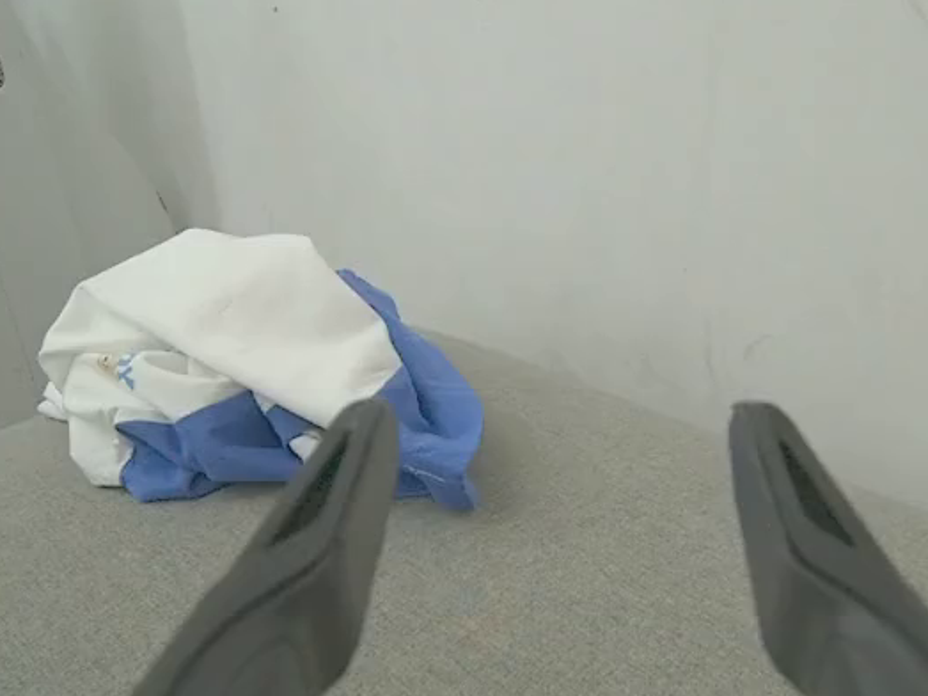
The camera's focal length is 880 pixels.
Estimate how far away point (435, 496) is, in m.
0.394
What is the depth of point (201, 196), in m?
1.124
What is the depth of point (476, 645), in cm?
31.5
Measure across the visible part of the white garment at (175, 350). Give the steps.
Physical span ≈ 17.7 cm
Endpoints: (46, 387), (360, 298)
Apparent span = √((360 − 46)² + (387 − 298)²) = 326 px
